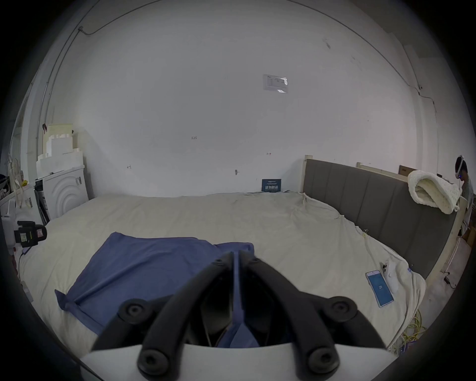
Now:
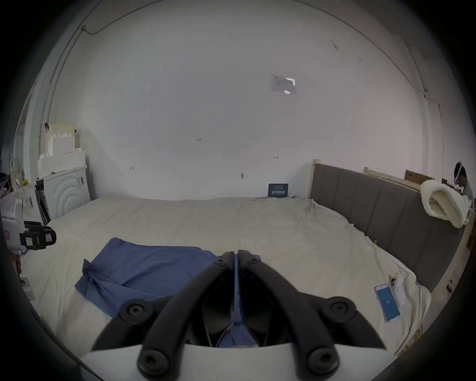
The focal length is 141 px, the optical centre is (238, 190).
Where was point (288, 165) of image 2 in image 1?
[281, 161]
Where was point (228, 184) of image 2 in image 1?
[223, 180]
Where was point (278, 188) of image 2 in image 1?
[271, 183]
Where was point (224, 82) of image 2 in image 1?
[218, 82]
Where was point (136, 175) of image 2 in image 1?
[133, 174]
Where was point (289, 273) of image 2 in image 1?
[281, 259]
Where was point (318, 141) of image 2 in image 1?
[310, 137]
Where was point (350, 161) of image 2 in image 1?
[342, 157]
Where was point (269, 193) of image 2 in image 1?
[263, 188]
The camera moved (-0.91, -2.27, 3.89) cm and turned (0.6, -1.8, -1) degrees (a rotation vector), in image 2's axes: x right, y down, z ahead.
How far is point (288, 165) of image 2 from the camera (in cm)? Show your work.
Same point in image 1: (281, 161)
Lens distortion: small
Corrected for the turn = (281, 161) rotated by (-0.6, 1.8, 1) degrees = (286, 163)
Shift in x = 286 - 288 = -2 px, too small to triangulate
Depth by eye ≈ 111.8 cm
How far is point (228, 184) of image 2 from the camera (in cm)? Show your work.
Same point in image 1: (223, 180)
Lens distortion: small
Corrected for the turn = (223, 180) rotated by (-0.6, 1.8, 1) degrees = (228, 181)
Shift in y = 181 - 184 = -3 px, too small to triangulate
Depth by eye ≈ 111.9 cm
